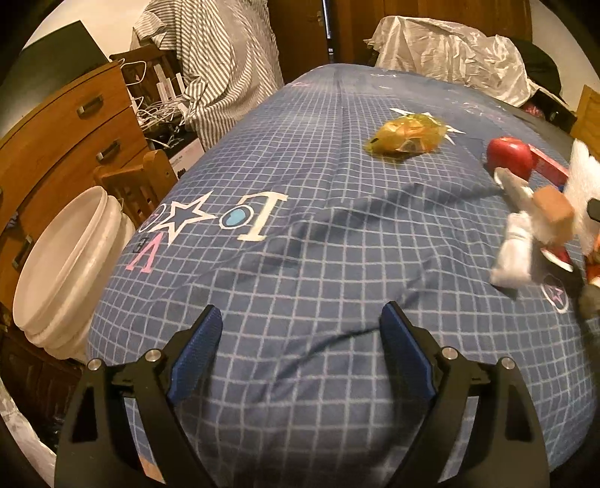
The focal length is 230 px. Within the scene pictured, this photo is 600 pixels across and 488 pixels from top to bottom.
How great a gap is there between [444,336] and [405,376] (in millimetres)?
42

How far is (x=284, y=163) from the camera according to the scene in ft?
0.77

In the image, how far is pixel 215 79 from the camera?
2.890 feet

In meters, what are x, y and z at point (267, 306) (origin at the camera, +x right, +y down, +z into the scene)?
(-0.019, 0.032, 0.121)

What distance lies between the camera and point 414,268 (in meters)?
0.13

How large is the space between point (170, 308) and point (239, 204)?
104 millimetres

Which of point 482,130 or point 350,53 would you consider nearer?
point 482,130

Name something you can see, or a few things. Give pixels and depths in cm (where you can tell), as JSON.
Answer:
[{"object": "grey-and-white striped cloth", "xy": [225, 68], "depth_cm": 87.1}, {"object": "blue checked bedspread", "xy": [300, 210], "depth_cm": 17.4}, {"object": "round red apple", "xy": [510, 155]}]

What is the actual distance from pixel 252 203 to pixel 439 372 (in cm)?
17.5

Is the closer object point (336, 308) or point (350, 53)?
point (336, 308)

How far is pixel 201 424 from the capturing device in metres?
0.08

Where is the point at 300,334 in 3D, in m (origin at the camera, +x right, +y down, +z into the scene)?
(-0.001, 0.043, 0.109)

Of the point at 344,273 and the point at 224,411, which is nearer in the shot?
the point at 224,411

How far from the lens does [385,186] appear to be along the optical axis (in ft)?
0.64

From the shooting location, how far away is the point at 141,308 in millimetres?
121

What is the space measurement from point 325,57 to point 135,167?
7.601 ft

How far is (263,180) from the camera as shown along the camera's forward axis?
0.21m

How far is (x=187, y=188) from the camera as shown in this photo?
22.0cm
